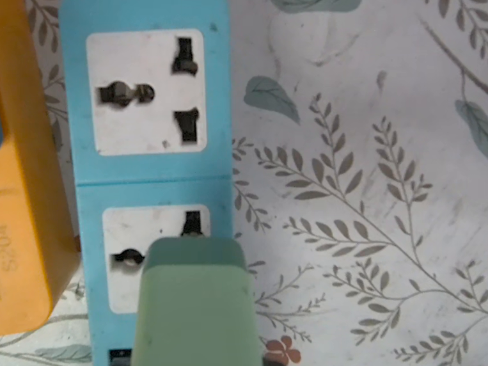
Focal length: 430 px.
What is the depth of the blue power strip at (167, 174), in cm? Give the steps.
True size ≈ 4.9 cm
Opposite edges: (75, 183), (231, 168)
Size in the image = √((231 - 75)² + (183 - 168)²) = 157 px
Depth = focal length · true size / size in the image = 430 · 4.9 / 157 = 13.4 cm
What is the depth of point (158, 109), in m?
0.129
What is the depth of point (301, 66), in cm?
15.5
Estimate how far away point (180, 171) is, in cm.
13.3
